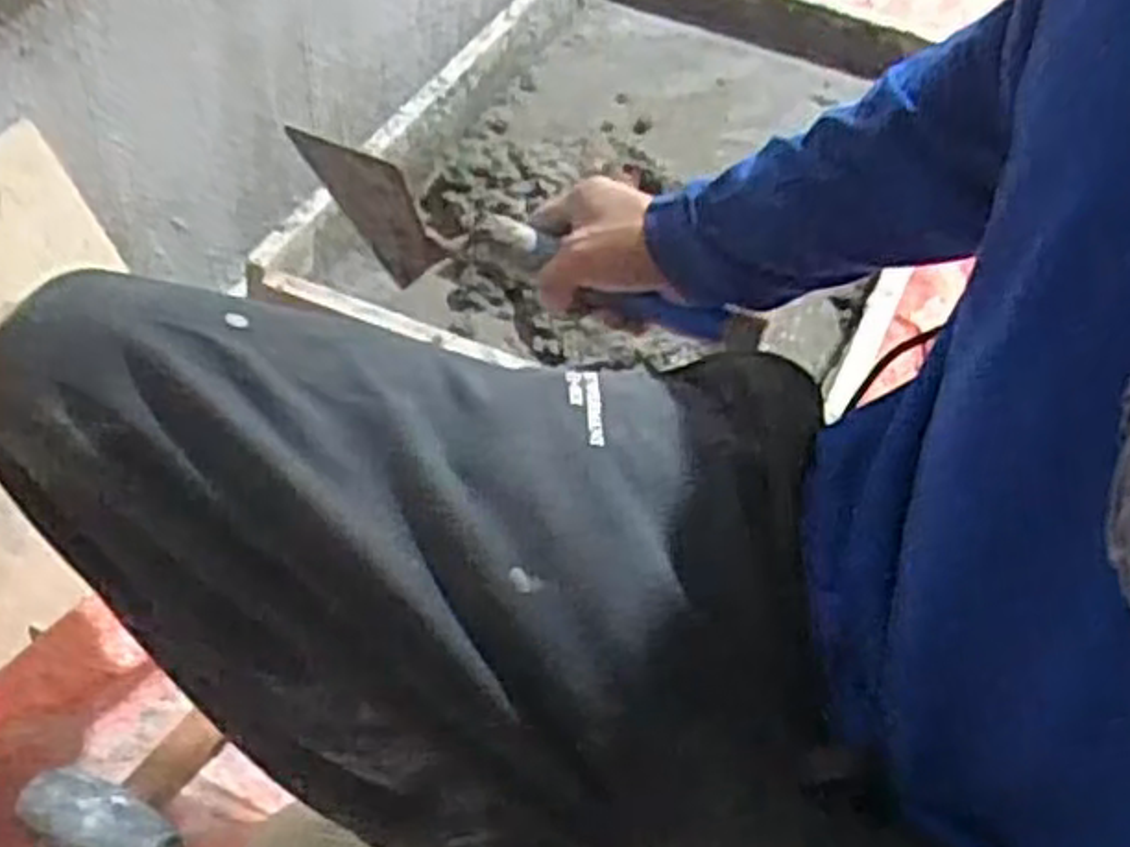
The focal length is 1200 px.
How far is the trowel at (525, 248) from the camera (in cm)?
70.6
